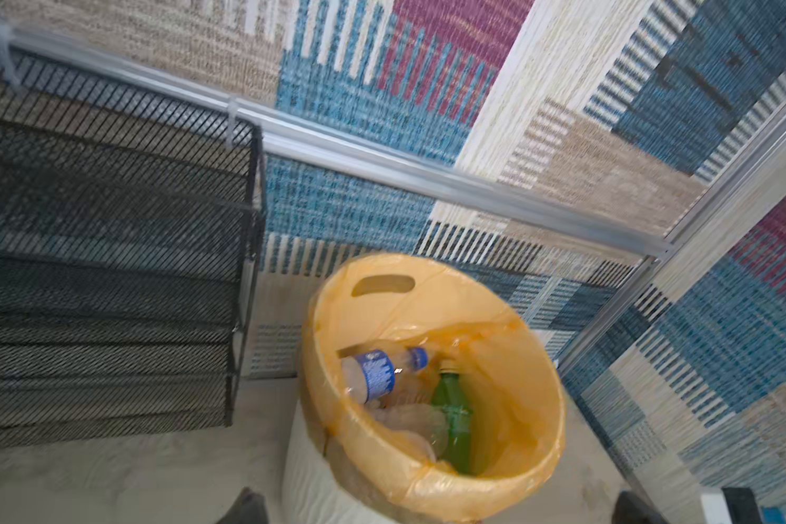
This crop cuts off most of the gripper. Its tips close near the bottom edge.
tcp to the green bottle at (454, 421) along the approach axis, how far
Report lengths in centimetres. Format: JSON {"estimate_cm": 24.5}
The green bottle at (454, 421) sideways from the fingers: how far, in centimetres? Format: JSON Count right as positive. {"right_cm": 2.1}
